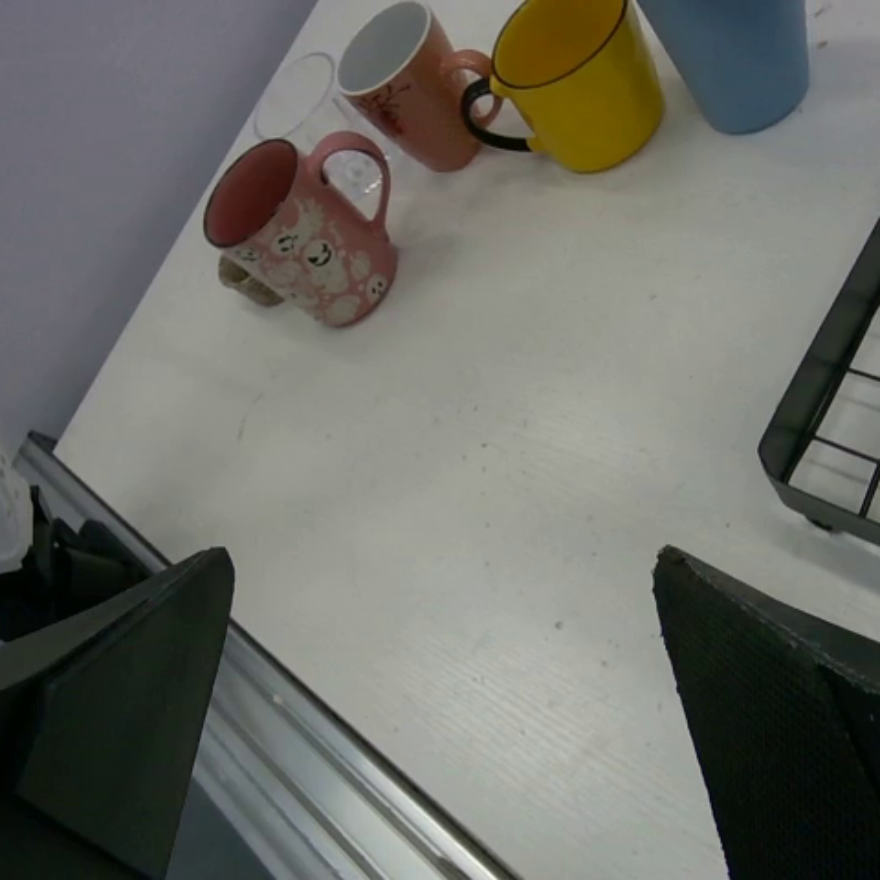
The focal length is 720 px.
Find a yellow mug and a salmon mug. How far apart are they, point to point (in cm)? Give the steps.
Yellow mug: at (547, 44), depth ≈ 46.6 cm
Salmon mug: at (400, 72), depth ≈ 46.9 cm
Gap across the image ≈ 9.7 cm
Depth gap = 46.9 − 46.6 = 0.3 cm
Straight-line distance = √(gap across the image² + depth gap²) = √(9.7² + 0.3²) = 9.7 cm
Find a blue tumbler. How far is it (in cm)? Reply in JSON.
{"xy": [737, 54], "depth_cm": 37.2}
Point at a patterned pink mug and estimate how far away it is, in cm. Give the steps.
Position in the image: (281, 187)
Edges: (240, 158), (395, 266)
Span in pixels = √((395 − 240)² + (266 − 158)²) = 189 px
True span ≈ 13.2 cm
Distance = focal length × true span / span in pixels = 720 × 13.2 / 189 = 50.3 cm
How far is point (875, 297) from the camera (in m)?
0.332
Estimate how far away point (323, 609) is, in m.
0.474
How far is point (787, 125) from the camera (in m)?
0.416
